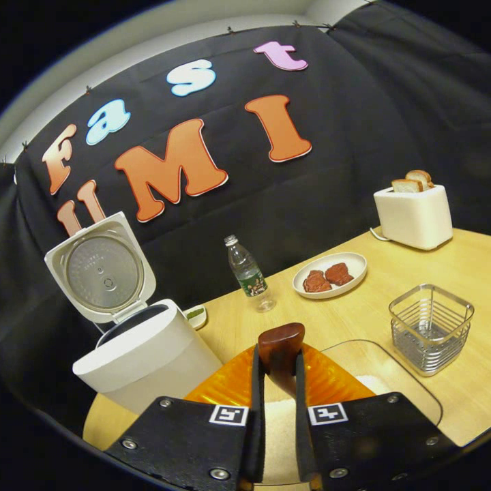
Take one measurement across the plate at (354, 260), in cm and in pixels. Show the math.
Real span ~ 20.4 cm
Opposite edges: (293, 287), (366, 265)
Span in pixels = sqrt((366 - 293)**2 + (287 - 265)**2) = 76 px
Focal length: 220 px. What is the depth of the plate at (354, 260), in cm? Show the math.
Distance from the camera = focal length * real span / span in pixels = 220 * 20.4 / 76 = 59.1 cm
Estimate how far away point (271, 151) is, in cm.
68.3
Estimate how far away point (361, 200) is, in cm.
76.8
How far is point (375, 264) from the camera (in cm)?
53.1
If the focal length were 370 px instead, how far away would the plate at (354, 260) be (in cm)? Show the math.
Distance from the camera = focal length * real span / span in pixels = 370 * 20.4 / 76 = 99.3 cm
